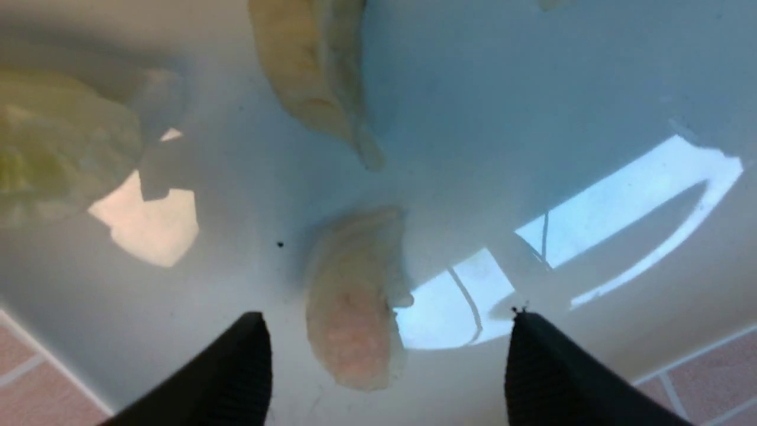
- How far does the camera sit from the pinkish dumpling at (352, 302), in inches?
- Its depth is about 5.5 in.
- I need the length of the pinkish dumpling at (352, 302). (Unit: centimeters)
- My estimate is 4.5 cm.
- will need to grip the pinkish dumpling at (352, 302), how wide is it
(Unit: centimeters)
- Something like 2.9 cm.
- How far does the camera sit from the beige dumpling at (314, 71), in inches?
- The depth is 4.0 in.
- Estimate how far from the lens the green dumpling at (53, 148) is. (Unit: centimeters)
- The camera is 9.9 cm from the green dumpling at (53, 148).
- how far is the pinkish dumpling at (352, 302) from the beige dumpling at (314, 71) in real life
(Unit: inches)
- About 2.5 in.
